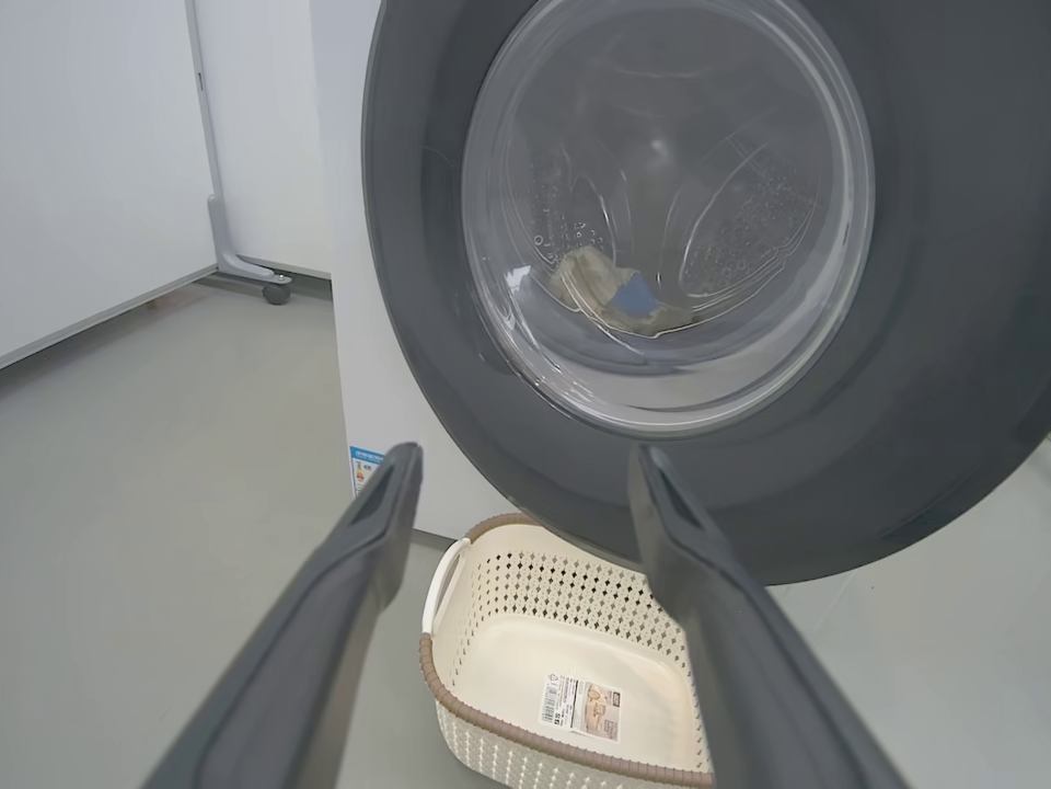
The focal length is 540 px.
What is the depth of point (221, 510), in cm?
72.4
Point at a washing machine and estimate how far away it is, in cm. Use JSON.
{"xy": [740, 228], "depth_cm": 45.1}
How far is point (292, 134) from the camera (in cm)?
122.8
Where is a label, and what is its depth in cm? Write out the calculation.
Location: (580, 708)
Edge pixels: (544, 697), (619, 715)
Size in the image = √((619 − 544)² + (715 − 697)²) = 77 px
Physical size ≈ 7.7 cm
Depth = focal length × physical size / size in the image = 540 × 7.7 / 77 = 54.0 cm
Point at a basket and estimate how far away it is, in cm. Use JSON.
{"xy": [541, 615], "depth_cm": 60.7}
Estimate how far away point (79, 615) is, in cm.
57.5
